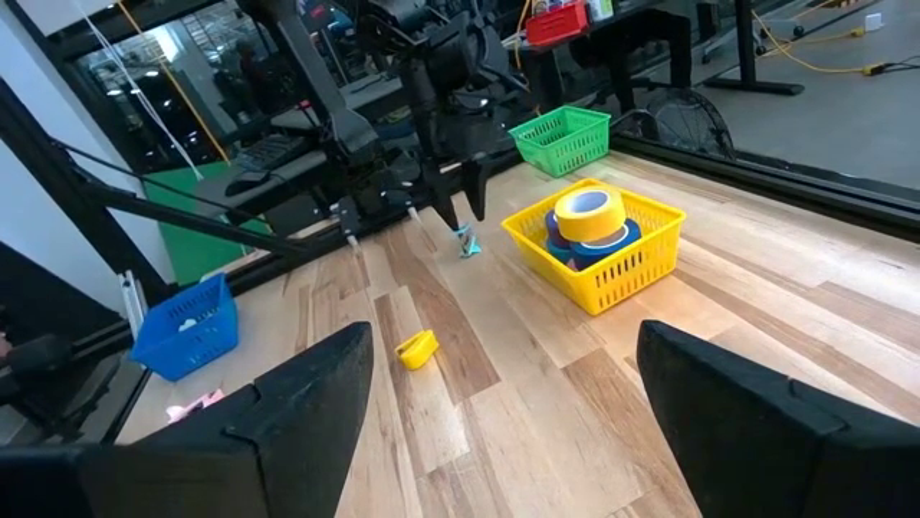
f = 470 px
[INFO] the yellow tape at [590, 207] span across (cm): 5.7
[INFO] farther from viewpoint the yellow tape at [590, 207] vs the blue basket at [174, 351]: blue basket
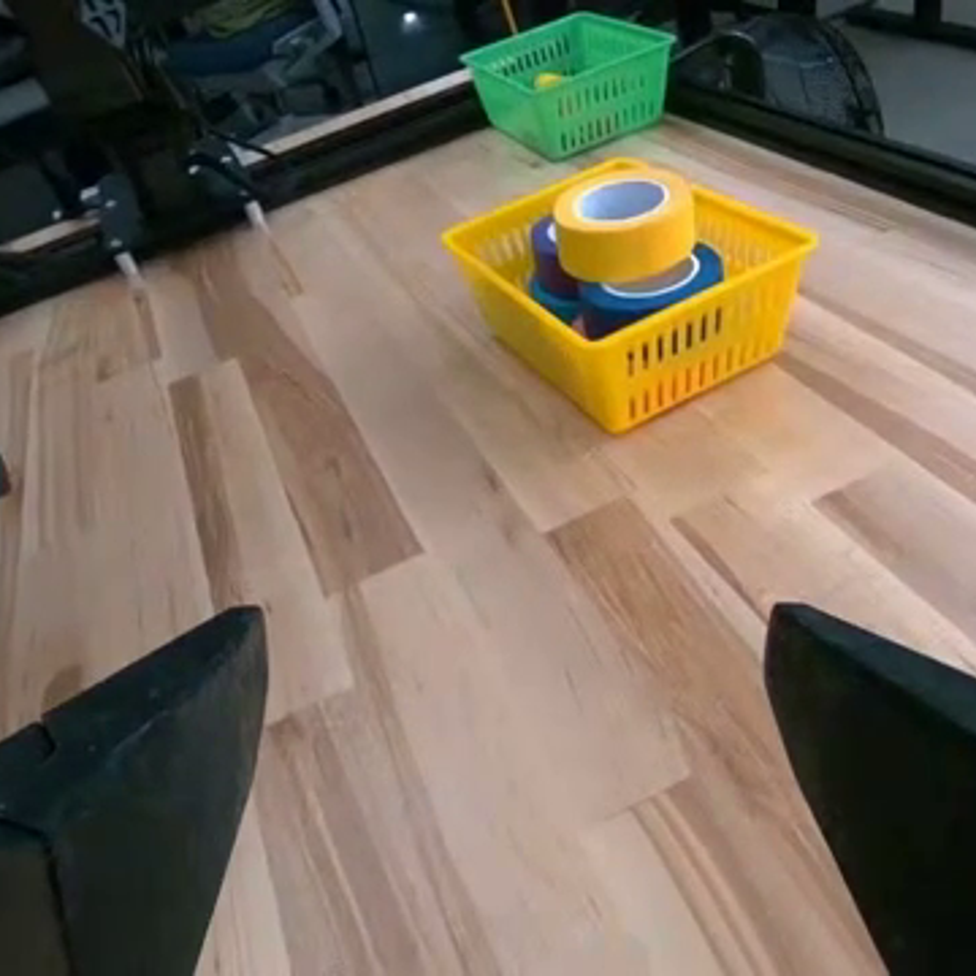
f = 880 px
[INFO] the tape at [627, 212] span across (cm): 5.6
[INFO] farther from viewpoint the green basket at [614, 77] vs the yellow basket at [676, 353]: green basket
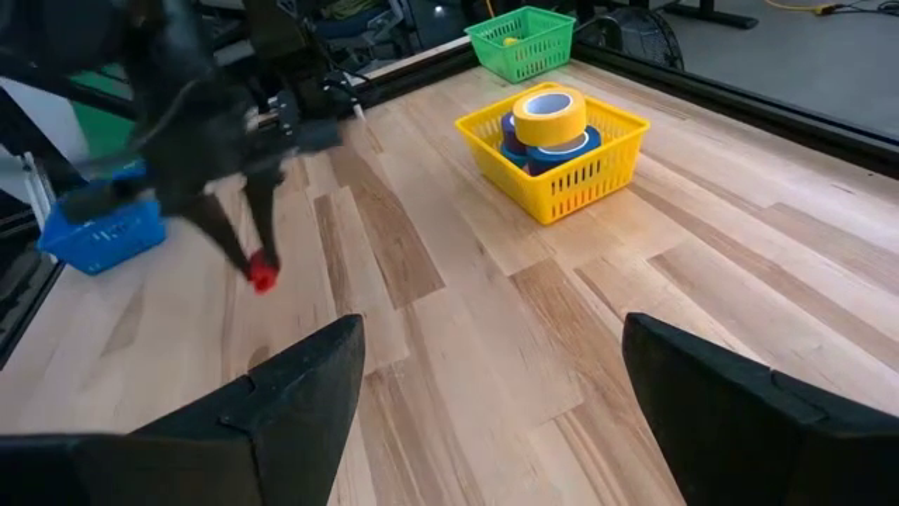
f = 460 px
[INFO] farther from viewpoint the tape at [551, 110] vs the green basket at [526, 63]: green basket
